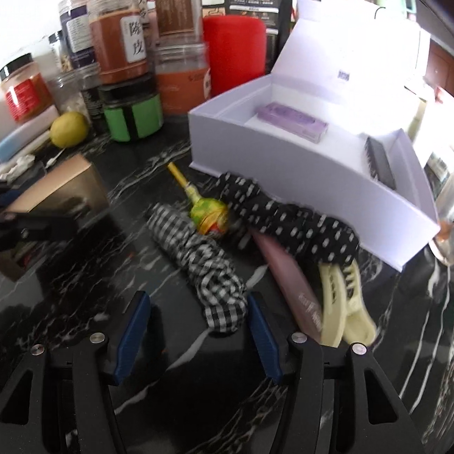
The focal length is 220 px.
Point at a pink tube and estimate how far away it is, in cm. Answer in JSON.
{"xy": [293, 283], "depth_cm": 11.7}
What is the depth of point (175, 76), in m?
0.20
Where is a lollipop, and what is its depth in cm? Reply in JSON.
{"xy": [208, 215], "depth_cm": 13.6}
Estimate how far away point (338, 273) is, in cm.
10.4
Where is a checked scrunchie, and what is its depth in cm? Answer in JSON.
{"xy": [203, 258], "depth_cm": 11.5}
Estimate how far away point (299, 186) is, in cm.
14.4
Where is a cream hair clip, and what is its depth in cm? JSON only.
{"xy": [342, 300], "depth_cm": 9.1}
